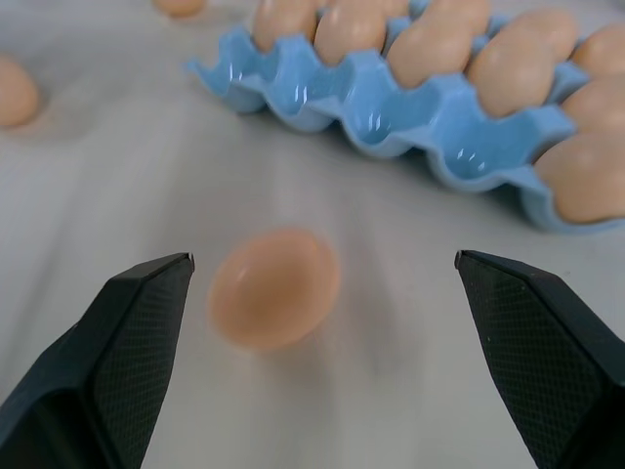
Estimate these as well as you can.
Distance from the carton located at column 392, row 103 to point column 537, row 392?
16.6cm

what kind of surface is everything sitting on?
Everything is on a plain, pale grey or whitish surface.

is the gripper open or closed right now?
The gripper is open.

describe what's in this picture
Two black gripper fingers are spread apart over a pale surface with a brown egg between them in view, a few more loose eggs to the left, and a blue egg tray partly filled with eggs at the upper right.

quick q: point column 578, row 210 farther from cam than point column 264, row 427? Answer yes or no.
Yes

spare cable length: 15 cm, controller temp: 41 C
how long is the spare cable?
The spare cable is 15 cm long.

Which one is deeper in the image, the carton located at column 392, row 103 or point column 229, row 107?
Point column 229, row 107

